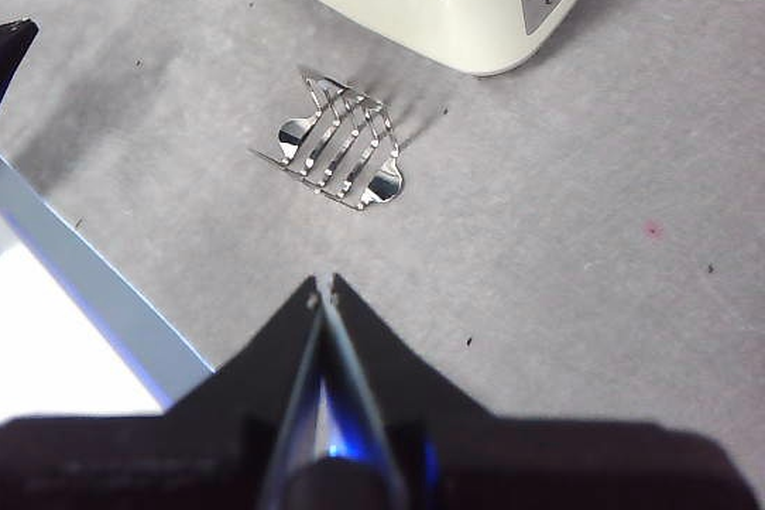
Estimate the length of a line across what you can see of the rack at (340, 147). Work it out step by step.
Physical size ≈ 8.6 cm
Edge pixels: (316, 191), (372, 96)
Size in the image = √((372 − 316)² + (191 − 96)²) = 110 px
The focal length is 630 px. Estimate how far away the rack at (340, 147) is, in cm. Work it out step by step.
Depth = focal length × physical size / size in the image = 630 × 8.6 / 110 = 49.3 cm
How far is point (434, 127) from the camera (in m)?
0.47
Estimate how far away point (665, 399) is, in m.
0.36
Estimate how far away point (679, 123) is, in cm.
40.9
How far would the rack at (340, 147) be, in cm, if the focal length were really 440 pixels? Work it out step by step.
Depth = focal length × physical size / size in the image = 440 × 8.6 / 110 = 34.4 cm
